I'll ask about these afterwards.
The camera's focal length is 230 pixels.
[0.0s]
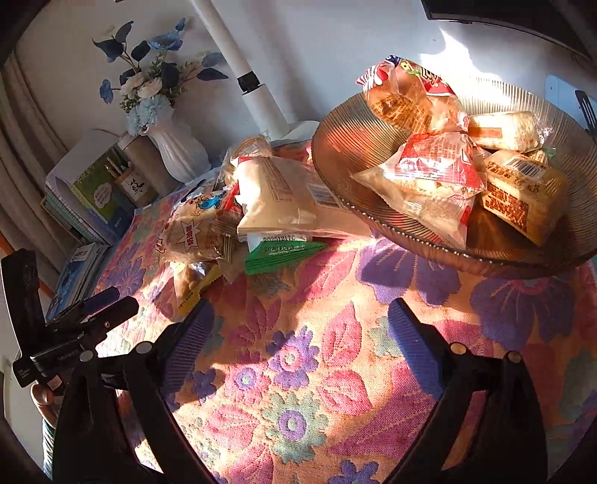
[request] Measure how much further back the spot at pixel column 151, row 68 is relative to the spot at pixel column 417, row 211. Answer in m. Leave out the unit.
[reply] 0.148
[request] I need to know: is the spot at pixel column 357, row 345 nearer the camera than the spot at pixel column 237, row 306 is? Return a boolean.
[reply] True
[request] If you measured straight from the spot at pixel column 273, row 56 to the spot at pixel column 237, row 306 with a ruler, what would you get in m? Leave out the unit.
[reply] 0.419
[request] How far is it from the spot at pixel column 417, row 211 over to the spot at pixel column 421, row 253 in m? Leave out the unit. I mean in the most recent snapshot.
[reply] 0.062
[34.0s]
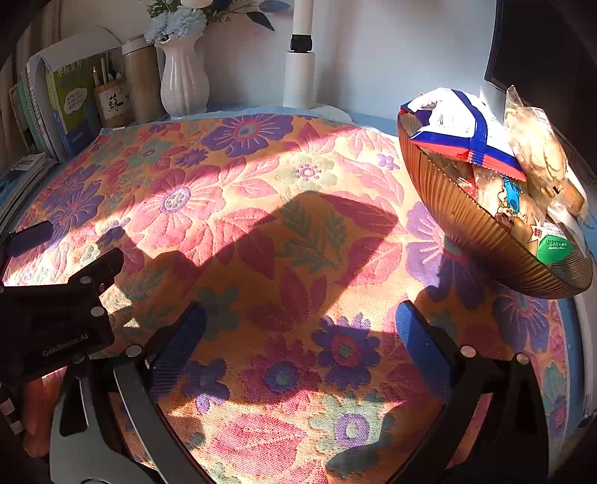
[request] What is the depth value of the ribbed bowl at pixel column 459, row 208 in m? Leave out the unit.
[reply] 0.110
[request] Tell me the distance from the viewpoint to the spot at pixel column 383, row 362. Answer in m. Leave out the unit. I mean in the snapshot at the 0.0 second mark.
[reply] 0.118
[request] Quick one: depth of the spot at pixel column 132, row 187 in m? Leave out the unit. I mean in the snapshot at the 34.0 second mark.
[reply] 0.206
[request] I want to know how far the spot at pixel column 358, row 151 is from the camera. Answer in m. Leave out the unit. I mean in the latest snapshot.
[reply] 0.256
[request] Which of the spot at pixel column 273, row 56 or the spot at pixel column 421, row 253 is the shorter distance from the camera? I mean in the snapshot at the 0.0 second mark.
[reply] spot at pixel column 421, row 253
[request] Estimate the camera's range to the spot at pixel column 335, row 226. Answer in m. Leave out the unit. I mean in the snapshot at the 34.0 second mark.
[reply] 0.180
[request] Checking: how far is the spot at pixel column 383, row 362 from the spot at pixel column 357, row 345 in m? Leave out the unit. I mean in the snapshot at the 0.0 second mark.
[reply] 0.021
